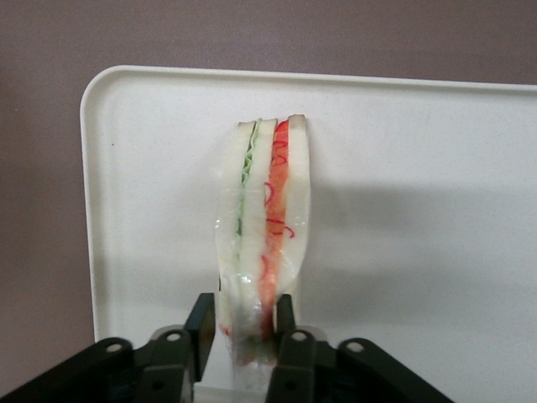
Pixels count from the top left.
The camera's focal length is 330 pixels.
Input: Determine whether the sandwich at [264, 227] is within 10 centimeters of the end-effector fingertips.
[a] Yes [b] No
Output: [a]
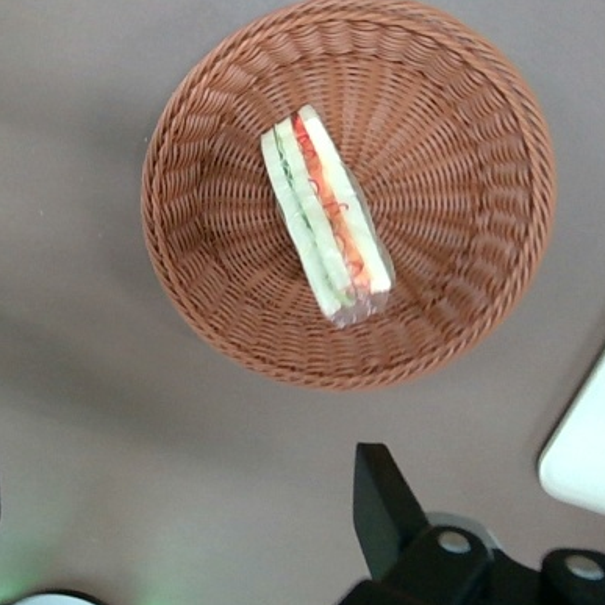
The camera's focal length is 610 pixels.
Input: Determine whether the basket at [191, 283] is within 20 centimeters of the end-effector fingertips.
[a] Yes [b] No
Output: [b]
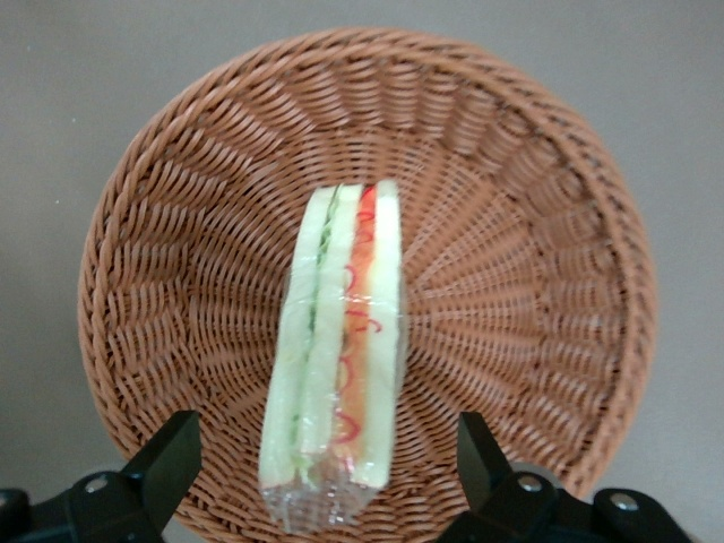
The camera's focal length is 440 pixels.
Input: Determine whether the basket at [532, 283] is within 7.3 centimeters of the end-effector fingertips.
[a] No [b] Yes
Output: [a]
